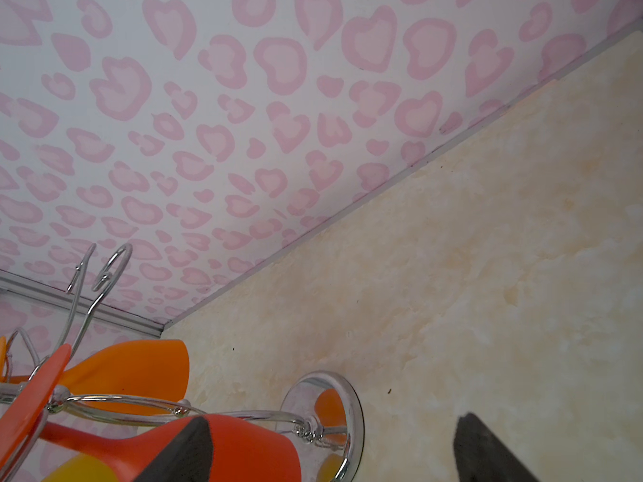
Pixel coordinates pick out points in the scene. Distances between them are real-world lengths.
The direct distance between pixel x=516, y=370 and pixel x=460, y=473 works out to 29 centimetres.
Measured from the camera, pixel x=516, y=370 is 31 centimetres away.
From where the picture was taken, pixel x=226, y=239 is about 70 centimetres away.
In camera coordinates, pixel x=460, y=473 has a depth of 8 centimetres.
